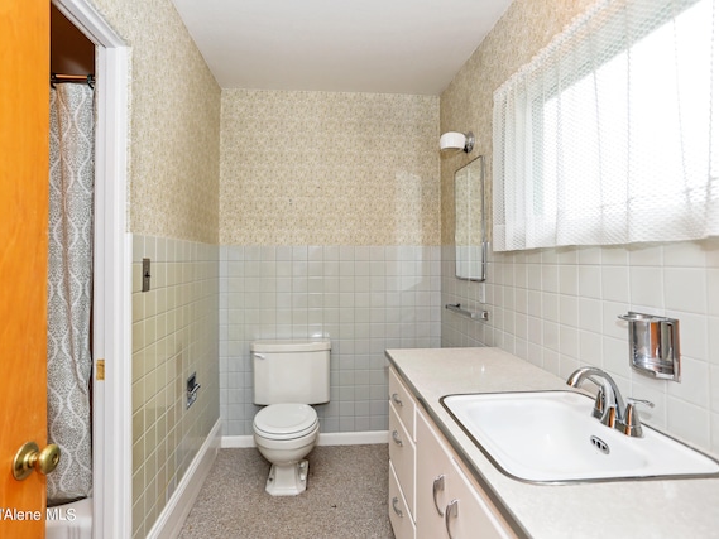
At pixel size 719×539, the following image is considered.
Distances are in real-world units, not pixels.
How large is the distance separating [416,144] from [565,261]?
1628mm

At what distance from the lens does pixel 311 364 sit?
7.85ft

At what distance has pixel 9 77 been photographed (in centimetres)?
66

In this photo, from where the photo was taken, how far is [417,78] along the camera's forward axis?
2420mm

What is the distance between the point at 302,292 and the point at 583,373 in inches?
74.0

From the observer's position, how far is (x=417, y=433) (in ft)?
4.18

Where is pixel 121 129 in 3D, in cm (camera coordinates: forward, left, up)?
(126, 84, 49)

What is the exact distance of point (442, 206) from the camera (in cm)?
264

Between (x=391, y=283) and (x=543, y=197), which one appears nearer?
(x=543, y=197)

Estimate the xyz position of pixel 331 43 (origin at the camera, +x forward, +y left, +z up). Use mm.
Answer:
(2012, 156, 1251)

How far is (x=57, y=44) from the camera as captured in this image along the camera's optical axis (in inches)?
61.9

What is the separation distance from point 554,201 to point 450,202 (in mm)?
1157

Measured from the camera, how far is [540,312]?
1493mm

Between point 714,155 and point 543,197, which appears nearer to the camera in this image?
point 714,155

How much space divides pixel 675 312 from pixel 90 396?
1942mm

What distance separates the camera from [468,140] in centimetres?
211

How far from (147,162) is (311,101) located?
1.44 metres

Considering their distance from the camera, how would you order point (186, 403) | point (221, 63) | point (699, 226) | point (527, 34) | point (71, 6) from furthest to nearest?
point (221, 63) > point (186, 403) > point (527, 34) > point (71, 6) > point (699, 226)

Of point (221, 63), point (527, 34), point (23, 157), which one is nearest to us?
point (23, 157)

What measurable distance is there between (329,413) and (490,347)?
1295 mm

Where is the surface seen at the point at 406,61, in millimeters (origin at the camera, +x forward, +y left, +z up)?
(2210, -280, 1259)

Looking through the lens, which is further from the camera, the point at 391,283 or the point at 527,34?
the point at 391,283

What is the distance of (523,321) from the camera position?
1613 mm
